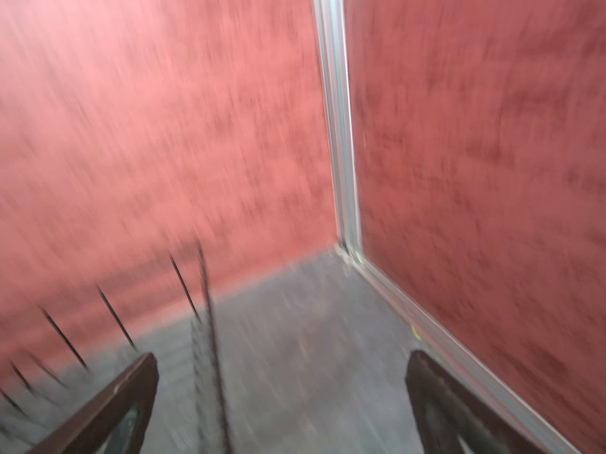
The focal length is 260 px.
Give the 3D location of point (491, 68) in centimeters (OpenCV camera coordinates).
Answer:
(16.3, -13.0, 23.6)

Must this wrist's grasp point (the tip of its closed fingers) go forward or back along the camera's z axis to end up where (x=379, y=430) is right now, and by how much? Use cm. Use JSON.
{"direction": "forward", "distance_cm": 18.8}

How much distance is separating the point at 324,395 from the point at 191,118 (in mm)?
393

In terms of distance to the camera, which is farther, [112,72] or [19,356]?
[19,356]

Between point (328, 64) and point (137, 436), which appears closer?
point (137, 436)

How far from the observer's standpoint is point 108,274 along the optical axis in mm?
396

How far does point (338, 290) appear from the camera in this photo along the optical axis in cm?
44.1

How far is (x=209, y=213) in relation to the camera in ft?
1.41

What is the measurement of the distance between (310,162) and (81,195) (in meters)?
0.37

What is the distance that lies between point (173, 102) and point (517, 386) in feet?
1.85

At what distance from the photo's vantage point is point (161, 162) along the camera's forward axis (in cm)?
36.6

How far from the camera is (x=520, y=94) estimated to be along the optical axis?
226mm

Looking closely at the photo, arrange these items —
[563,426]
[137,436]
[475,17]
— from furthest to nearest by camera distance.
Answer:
1. [563,426]
2. [475,17]
3. [137,436]

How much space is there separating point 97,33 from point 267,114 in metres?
0.23

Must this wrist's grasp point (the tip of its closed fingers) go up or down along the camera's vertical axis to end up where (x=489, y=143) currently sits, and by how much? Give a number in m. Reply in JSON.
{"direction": "up", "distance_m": 0.124}

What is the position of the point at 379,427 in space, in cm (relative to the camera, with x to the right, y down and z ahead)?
(7.9, 20.0, 28.5)

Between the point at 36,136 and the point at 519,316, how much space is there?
60.6cm

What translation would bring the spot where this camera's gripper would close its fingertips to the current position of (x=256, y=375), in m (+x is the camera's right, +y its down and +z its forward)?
(-0.054, 0.141, 0.251)

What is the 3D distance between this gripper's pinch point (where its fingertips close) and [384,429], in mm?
259

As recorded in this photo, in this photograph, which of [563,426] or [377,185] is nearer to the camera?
[563,426]

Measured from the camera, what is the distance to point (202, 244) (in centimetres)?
44.7

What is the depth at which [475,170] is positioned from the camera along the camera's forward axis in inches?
11.23

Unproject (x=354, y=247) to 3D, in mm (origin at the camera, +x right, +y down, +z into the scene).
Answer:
(109, 42, 572)

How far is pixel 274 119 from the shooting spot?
0.42m

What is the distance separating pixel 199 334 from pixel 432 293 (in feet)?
1.24

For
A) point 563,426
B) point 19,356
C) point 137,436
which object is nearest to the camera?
point 137,436

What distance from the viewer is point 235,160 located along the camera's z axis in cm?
41.6
